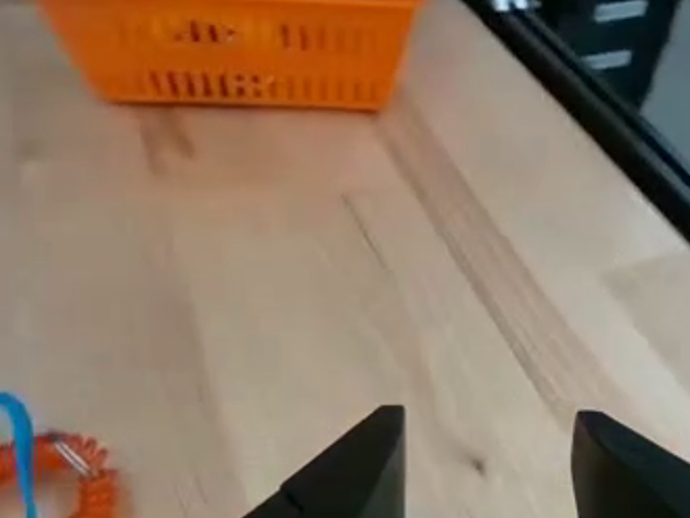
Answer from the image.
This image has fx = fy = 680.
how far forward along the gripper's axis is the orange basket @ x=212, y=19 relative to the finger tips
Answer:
Approximately 17.4 cm.
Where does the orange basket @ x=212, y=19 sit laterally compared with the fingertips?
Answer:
8.7 cm left.
